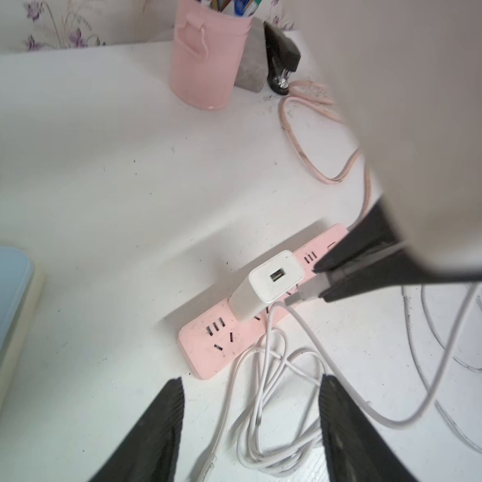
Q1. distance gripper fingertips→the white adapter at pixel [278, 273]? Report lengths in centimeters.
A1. 11.7 cm away.

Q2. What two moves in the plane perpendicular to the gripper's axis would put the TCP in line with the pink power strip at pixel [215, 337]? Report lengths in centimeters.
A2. Shift 3.3 cm to the left and 8.3 cm down.

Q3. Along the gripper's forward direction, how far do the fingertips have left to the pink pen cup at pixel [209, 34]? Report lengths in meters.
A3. About 0.308 m.

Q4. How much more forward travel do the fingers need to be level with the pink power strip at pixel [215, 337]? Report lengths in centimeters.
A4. 10.4 cm ahead.

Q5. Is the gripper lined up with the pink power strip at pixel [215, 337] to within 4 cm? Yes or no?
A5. no

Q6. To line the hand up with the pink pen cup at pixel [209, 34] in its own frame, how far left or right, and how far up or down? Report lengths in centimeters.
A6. The sideways and vertical offset from the gripper's axis to the pink pen cup at pixel [209, 34] is 5.1 cm to the left and 14.2 cm up.

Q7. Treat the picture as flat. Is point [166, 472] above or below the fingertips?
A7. Point [166, 472] appears below the fingertips in the picture.

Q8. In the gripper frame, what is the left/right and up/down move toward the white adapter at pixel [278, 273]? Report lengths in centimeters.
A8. The sideways and vertical offset from the gripper's axis to the white adapter at pixel [278, 273] is 1.9 cm to the right and 2.9 cm down.

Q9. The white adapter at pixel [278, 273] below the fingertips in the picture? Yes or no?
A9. No.

